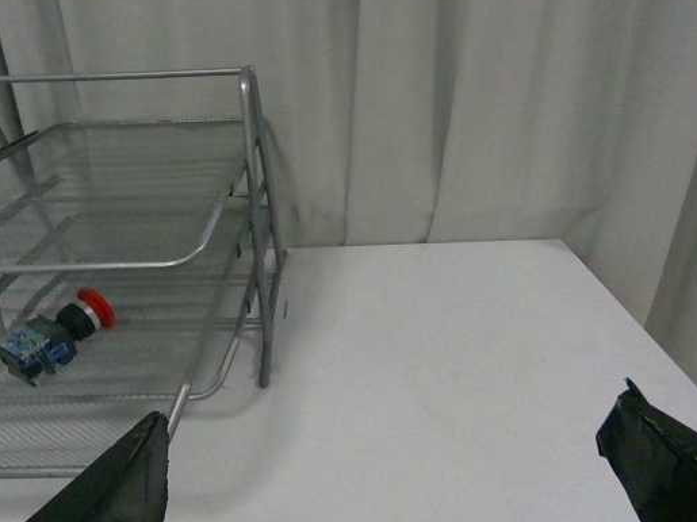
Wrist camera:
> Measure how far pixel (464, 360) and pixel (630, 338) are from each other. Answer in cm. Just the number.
18.2
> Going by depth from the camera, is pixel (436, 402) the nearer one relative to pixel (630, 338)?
yes
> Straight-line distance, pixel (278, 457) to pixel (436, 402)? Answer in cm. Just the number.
15.3
